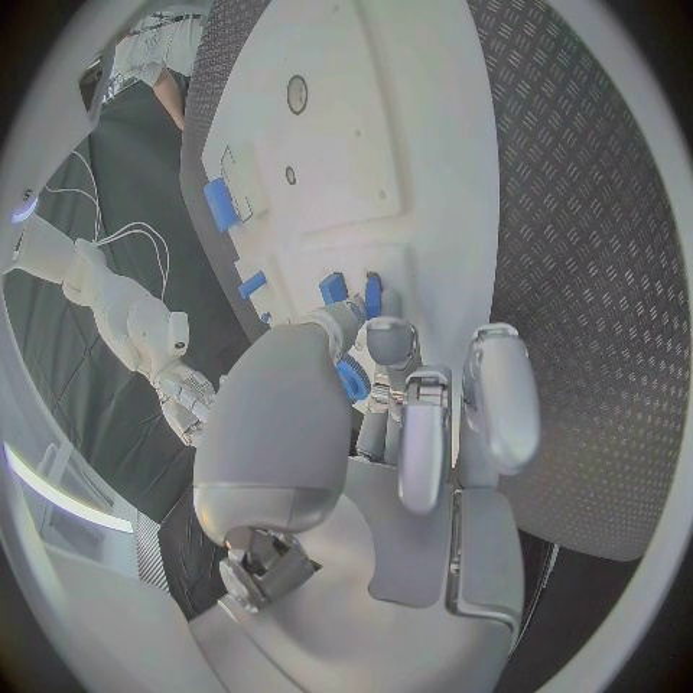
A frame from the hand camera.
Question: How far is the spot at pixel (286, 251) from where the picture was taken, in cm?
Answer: Looks like 19.4 centimetres.

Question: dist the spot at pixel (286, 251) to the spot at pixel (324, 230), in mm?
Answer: roughly 72 millimetres

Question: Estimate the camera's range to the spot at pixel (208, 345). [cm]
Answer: That's 97.6 centimetres.

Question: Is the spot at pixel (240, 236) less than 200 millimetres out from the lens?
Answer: no

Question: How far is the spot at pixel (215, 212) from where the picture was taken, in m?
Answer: Close to 0.201 metres.

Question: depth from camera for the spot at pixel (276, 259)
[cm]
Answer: Somewhere near 21.7 centimetres.

